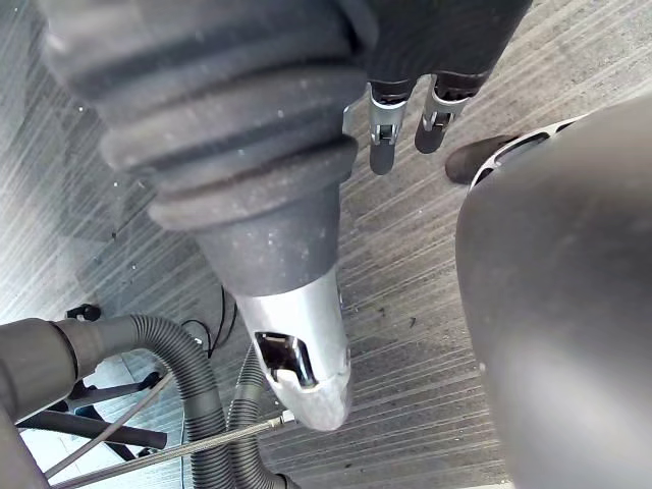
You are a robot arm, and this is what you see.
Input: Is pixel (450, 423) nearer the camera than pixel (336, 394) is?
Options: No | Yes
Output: No
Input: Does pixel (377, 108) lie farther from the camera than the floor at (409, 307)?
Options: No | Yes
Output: No
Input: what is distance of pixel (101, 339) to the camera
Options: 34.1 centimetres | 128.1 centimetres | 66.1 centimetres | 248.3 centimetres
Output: 34.1 centimetres
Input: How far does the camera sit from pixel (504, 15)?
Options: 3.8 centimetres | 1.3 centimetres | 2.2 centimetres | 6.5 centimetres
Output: 6.5 centimetres
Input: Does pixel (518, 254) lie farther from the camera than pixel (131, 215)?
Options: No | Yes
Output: No
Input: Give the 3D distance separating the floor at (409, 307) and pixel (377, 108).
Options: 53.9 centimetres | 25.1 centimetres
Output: 53.9 centimetres
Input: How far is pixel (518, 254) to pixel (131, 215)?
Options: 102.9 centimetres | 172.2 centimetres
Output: 102.9 centimetres
